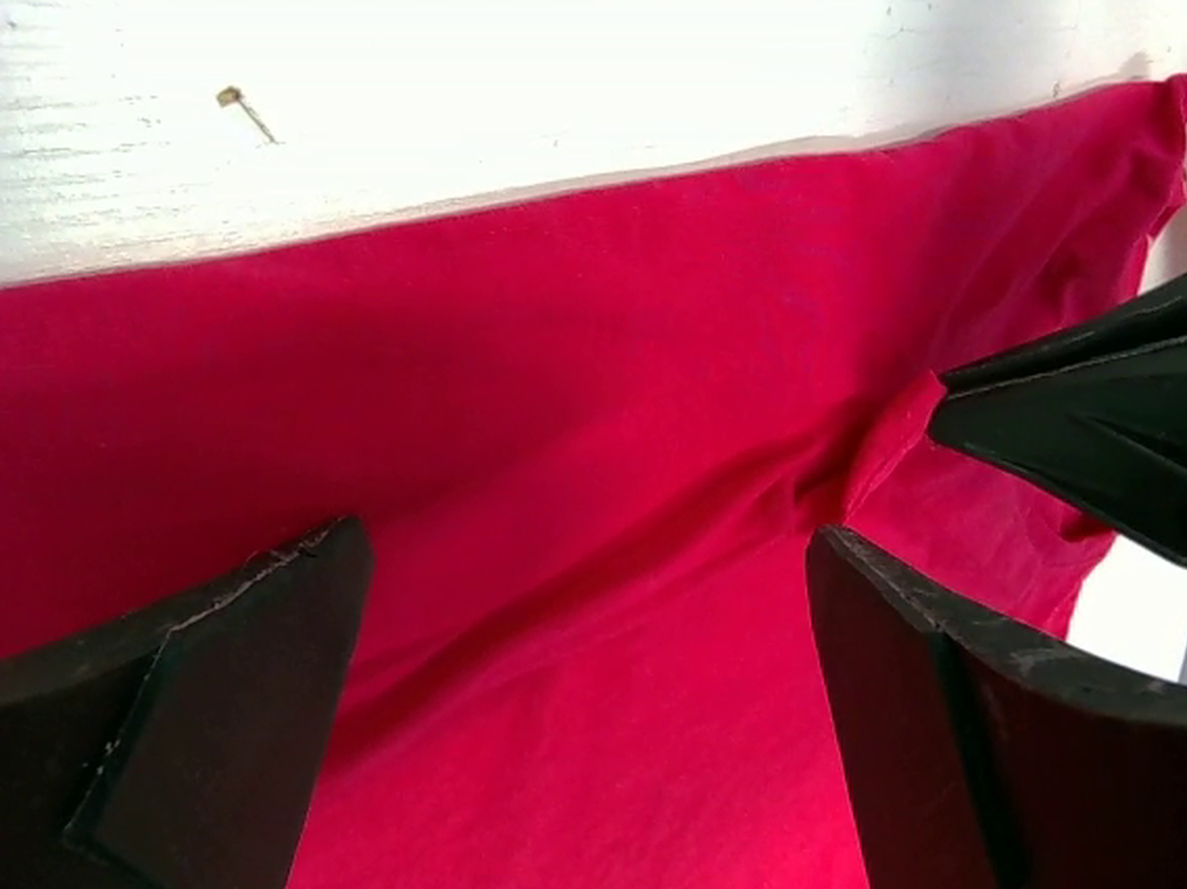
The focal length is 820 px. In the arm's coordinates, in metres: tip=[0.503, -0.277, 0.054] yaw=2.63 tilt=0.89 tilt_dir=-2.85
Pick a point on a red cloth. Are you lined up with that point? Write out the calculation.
Red cloth: pixel (593, 407)
Going straight down, the gripper lands at: (498, 499)
Offset right in the picture ≈ 0.024 m
Offset up in the picture ≈ 0.017 m
Picture right, in the arm's axes = (cos(yaw), sin(yaw)) = (cos(2.63), sin(2.63)) = (-0.872, 0.490)
Picture up, in the arm's axes = (-sin(yaw), cos(yaw)) = (-0.490, -0.872)
Move = offset right × picture right + offset up × picture up = 0.024 × (-0.872, 0.490) + 0.017 × (-0.490, -0.872) = (-0.029, -0.003) m
Target = tip + move = (0.503, -0.277) + (-0.029, -0.003) = (0.474, -0.280) m
Length of the move = √((-0.029)² + (-0.003)²) = 0.029 m
Lined up (within 0.02 m)? 0.029 ≥ 0.02, so no
